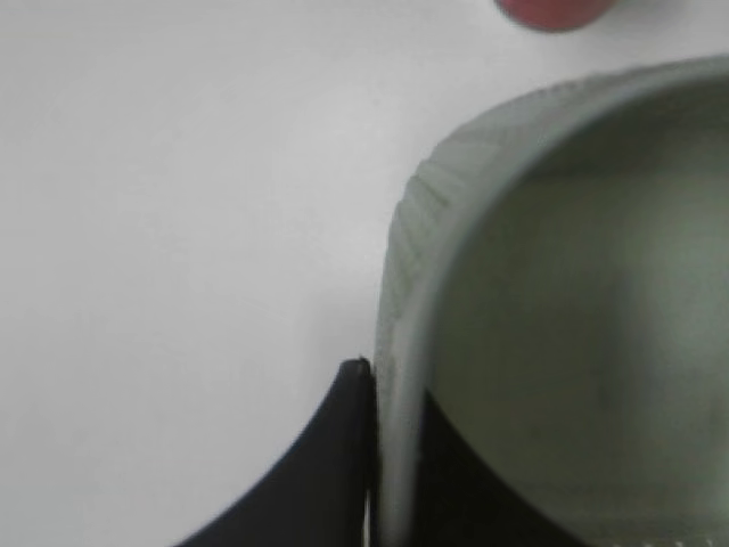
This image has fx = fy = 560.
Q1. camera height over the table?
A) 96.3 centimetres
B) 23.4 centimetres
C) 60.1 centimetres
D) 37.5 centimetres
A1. B

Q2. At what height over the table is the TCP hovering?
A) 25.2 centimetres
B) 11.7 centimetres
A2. B

